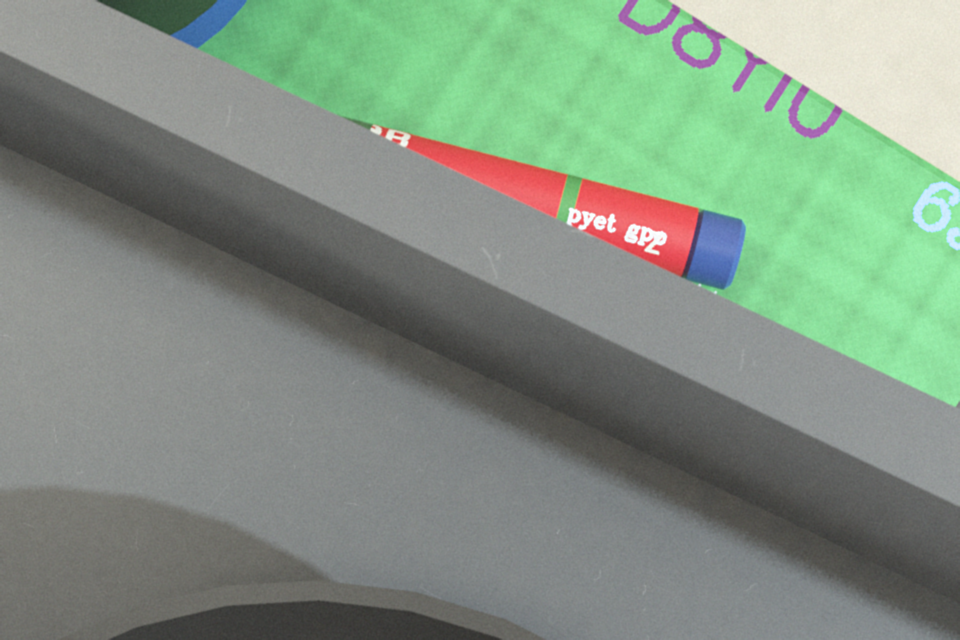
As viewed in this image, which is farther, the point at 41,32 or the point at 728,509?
the point at 728,509

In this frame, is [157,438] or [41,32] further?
[157,438]

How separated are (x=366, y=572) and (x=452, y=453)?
26 millimetres

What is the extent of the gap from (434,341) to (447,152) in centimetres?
3.7

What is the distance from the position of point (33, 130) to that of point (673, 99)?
0.120 meters

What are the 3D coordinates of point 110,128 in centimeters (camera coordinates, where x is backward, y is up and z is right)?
(-27.3, 2.6, -5.0)

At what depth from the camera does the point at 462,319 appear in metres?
0.295

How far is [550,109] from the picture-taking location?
37.2 cm

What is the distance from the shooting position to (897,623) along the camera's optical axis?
0.357m

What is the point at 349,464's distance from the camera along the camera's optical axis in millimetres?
360

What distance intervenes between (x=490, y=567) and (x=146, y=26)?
0.465 ft

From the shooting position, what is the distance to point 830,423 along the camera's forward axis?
244 millimetres

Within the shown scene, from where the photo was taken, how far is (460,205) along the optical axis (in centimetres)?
24.8

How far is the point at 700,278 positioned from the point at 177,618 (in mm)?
114

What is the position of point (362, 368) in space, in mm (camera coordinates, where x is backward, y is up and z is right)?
(-363, -9, -21)

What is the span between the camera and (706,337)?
246mm

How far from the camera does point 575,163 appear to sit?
370 millimetres

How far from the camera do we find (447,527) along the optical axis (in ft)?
1.178

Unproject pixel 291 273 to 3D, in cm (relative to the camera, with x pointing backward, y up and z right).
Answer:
(-34.7, 0.8, -3.3)
